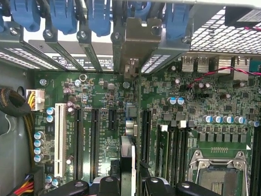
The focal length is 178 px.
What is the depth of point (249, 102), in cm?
22.1
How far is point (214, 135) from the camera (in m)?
0.22
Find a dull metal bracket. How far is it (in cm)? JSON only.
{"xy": [134, 43], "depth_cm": 10.3}
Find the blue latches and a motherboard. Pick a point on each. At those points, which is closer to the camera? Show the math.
Blue latches: at (97, 13), depth ≈ 9.1 cm
Motherboard: at (201, 104), depth ≈ 22.0 cm
Compare the depths: 9.1 < 22.0
Closer: blue latches
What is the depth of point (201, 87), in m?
0.21
